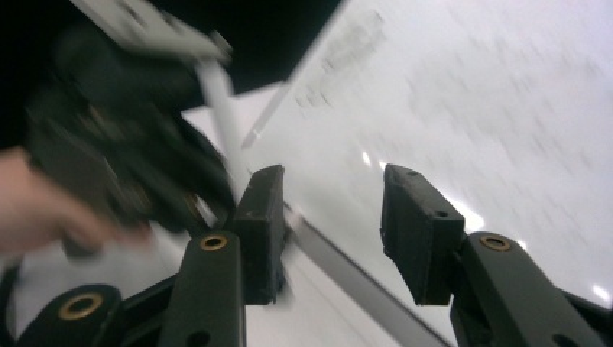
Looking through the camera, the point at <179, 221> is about 16.9 centimeters away.
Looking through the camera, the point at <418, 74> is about 27.2 centimeters away.
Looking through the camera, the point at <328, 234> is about 26.5 centimeters away.
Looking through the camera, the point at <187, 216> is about 16.9 centimeters away.
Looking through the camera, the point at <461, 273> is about 7.1 centimeters away.
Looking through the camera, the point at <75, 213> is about 15.9 centimeters away.
